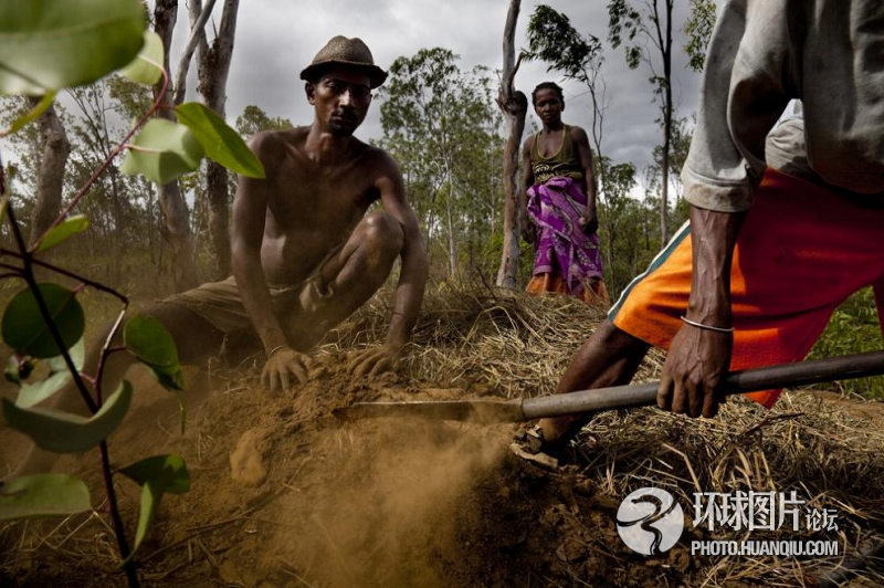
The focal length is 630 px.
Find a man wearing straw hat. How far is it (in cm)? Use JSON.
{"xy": [302, 242], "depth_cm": 205.7}
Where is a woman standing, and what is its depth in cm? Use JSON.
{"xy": [561, 203], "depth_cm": 361.5}
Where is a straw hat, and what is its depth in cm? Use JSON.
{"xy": [345, 58], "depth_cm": 197.7}
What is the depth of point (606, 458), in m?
1.49
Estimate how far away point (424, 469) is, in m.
1.33
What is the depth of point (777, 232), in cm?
120.5
